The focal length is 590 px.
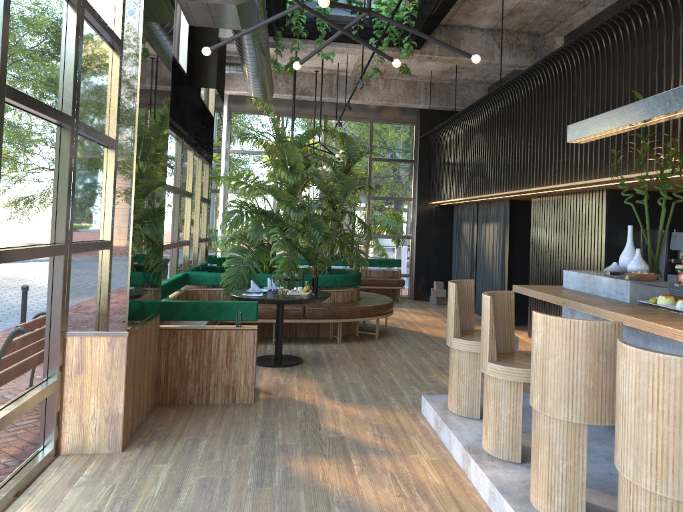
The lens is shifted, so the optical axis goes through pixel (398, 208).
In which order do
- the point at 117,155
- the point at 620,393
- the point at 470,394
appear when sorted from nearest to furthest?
the point at 620,393 → the point at 117,155 → the point at 470,394

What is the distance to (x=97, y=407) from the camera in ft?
12.5

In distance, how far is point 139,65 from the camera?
12.8 ft

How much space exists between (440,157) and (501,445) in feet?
28.3

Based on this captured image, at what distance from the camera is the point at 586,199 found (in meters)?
7.01

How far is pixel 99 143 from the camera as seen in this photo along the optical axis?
386cm

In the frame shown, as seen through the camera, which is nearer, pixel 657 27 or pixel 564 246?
pixel 657 27

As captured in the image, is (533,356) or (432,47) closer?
(533,356)

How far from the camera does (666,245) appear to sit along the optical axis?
14.4 ft

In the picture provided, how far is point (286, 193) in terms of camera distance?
832cm

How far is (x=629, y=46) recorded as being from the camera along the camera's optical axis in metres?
5.41

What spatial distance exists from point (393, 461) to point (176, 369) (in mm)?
2078

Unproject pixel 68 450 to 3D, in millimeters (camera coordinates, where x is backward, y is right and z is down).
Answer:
(-3778, -2101, 1543)

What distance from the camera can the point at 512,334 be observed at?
3.97 m

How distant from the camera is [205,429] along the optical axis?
170 inches

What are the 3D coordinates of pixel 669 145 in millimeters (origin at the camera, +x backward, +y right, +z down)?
(-4519, 2075, -486)

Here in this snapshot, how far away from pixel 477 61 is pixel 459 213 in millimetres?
8218

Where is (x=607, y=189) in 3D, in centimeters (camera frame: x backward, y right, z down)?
(-659, 233, -21)

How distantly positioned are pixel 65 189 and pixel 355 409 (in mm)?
2766

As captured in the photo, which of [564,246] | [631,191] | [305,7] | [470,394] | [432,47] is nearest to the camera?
[305,7]

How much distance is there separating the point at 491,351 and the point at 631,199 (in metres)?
3.77

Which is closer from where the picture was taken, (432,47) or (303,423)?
(303,423)

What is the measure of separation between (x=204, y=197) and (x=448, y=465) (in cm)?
524
